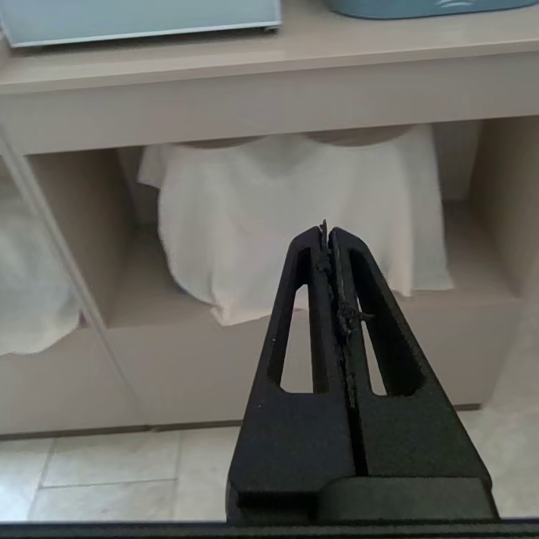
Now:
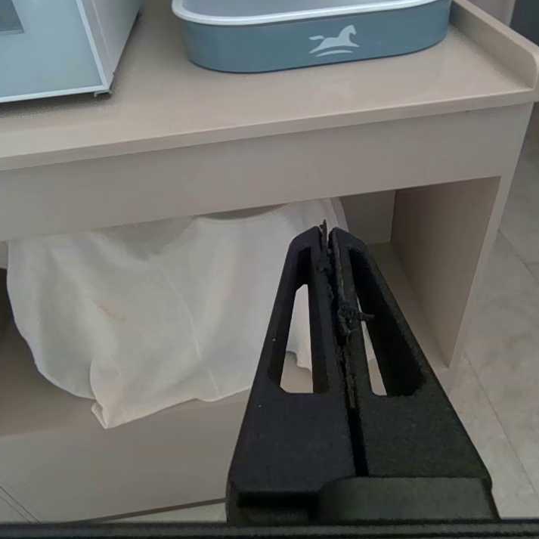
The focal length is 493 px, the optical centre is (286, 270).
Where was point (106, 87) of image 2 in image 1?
[278, 22]
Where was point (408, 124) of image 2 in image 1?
[517, 58]
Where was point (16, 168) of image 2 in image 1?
[214, 77]
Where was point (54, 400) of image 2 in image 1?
[178, 303]
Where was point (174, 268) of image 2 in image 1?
[296, 188]
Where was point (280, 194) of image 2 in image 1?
[405, 115]
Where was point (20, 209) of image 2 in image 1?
[207, 113]
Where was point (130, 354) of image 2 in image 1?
[248, 264]
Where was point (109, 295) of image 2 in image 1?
[239, 209]
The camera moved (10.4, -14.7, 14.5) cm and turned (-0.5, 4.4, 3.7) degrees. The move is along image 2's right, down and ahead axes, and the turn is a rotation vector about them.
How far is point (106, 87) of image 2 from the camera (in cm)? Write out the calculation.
Match in image 1: (278, 22)
Lens distortion: small
With the camera's turn undone = (278, 22) rotated by (0.5, -4.4, -3.7) degrees = (224, 17)
Parallax in x = 224 - 106 = 118 px
Pixels from centre = 224 - 286 = -62 px
Depth = (focal length * move right - pixels from centre * move ahead) / parallax = (493 * 10.4 - (-62) * 14.5) / 118 = (5127.2 - (-899)) / 118 = 6026.2 / 118 = 51.1 cm
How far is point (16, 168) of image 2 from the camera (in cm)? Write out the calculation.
Match in image 1: (214, 77)
Lens distortion: small
With the camera's turn undone = (214, 77) rotated by (0.5, -4.4, -3.7) degrees = (162, 75)
Parallax in x = 162 - 16 = 146 px
Pixels from centre = 162 - 286 = -124 px
Depth = (focal length * move right - pixels from centre * move ahead) / parallax = (493 * 10.4 - (-124) * 14.5) / 146 = (5127.2 - (-1798)) / 146 = 6925.2 / 146 = 47.4 cm
